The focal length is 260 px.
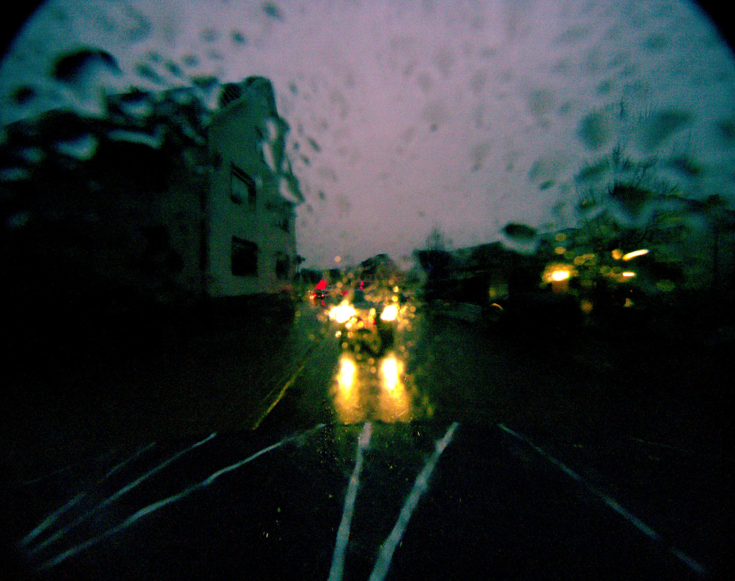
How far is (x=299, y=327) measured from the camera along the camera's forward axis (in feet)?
38.3

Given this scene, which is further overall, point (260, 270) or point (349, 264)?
point (349, 264)

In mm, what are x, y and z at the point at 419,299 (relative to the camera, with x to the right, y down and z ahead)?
(6734, 775, 34383)

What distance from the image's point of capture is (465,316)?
16057mm

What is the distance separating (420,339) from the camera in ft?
28.8

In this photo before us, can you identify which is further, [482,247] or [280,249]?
[482,247]

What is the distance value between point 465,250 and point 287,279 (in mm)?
49969

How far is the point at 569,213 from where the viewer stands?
717 cm

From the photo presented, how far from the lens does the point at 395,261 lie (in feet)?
244

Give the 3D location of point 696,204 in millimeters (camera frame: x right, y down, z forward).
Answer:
(27439, -7429, 21613)

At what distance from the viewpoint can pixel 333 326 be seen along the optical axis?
41.3 feet

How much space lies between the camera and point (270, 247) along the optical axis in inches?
505

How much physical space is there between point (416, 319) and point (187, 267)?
10.9 m

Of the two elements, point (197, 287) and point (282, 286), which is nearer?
point (197, 287)

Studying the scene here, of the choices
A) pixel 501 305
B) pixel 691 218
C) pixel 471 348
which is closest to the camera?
pixel 471 348

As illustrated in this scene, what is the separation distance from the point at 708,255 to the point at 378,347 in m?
25.8

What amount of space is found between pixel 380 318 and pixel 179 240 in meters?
7.03

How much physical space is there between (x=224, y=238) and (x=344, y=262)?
38.3 metres

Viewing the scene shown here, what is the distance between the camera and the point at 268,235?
41.3ft

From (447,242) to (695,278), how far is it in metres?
17.7

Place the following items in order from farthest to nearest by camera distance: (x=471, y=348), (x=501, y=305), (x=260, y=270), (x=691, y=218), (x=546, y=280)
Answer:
(x=691, y=218), (x=546, y=280), (x=260, y=270), (x=501, y=305), (x=471, y=348)

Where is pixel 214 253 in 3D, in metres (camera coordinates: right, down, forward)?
(-5.13, -1.32, 8.60)

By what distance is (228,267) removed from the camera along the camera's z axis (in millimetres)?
9311
